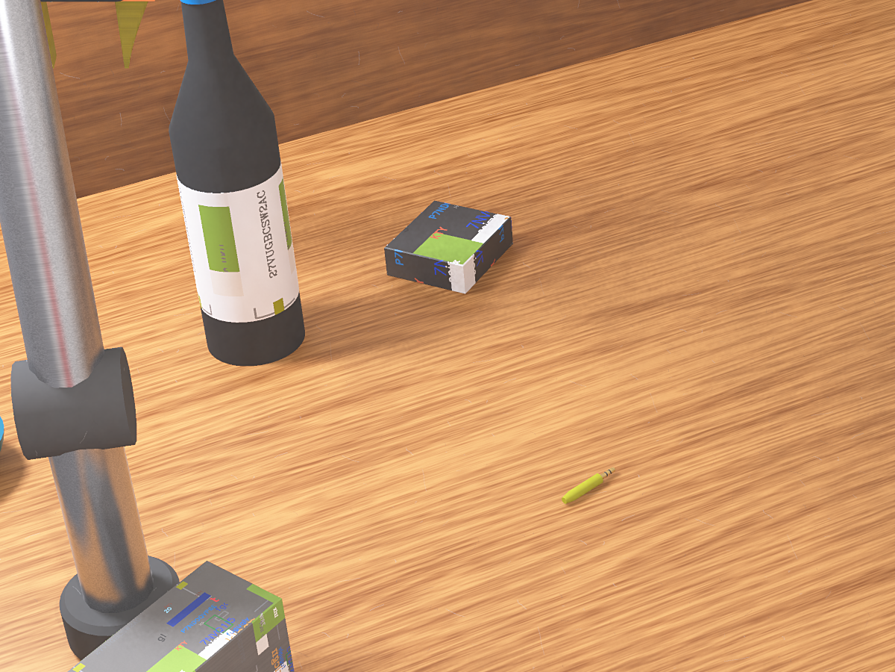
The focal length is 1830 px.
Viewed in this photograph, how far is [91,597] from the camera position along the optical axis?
3.635ft

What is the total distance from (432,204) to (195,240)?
9.79 inches

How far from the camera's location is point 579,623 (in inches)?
44.16

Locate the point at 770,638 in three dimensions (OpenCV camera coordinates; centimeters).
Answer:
(19.4, 18.1, 109.9)

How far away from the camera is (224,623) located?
1.039 m

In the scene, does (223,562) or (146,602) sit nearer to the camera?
(146,602)

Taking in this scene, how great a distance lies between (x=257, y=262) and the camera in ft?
4.375

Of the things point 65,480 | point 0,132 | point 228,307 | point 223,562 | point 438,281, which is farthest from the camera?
point 438,281

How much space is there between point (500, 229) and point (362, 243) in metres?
0.124

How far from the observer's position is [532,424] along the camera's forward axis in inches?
50.93

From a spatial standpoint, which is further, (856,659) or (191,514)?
(191,514)

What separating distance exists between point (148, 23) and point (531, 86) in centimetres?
36.2

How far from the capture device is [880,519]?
1.181m

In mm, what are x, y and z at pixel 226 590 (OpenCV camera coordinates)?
(-128, 148, 1062)

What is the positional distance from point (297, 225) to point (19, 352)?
0.870 ft

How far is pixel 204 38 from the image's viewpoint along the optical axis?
125.5 centimetres

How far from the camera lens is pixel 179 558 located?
1.201 metres
